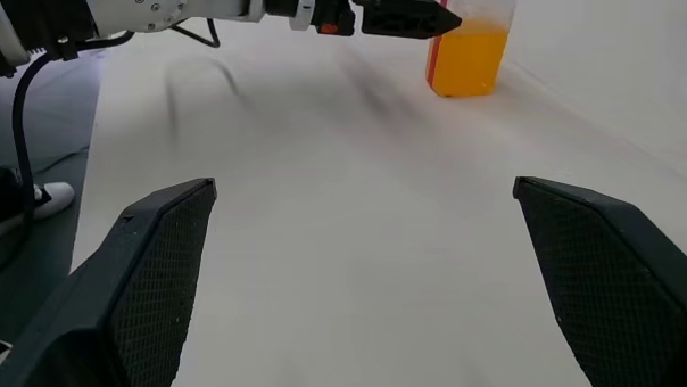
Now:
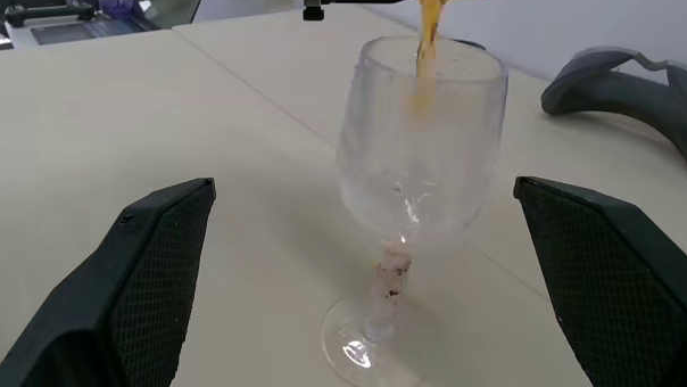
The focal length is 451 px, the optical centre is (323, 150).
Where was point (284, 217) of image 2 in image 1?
[485, 180]
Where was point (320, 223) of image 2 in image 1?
hidden
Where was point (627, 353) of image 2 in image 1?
on the gripper
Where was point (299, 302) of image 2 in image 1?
[503, 277]
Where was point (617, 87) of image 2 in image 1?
out of view
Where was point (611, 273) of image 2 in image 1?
on the gripper
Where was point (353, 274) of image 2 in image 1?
hidden
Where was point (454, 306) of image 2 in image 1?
out of view
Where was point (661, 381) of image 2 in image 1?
on the gripper
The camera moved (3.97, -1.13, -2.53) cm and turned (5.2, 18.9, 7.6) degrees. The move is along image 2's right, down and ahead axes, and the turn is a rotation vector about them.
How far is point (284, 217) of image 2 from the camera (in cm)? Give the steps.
Match in image 1: (485, 180)
Lens distortion: small
Corrected for the turn = (485, 180) rotated by (-5.2, -18.9, -7.6) degrees = (336, 208)
Parallax in x = 336 - 284 = 52 px
Pixels from centre = 336 - 323 = 13 px
Depth = (focal length * move right - pixels from centre * move ahead) / parallax = (451 * 3.97 - 13 * (-2.53)) / 52 = (1790.47 - (-32.89)) / 52 = 1823.36 / 52 = 35.1 cm
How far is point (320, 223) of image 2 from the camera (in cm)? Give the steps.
Match in image 1: hidden, so can't triangulate
Estimated depth ~ 34.6 cm
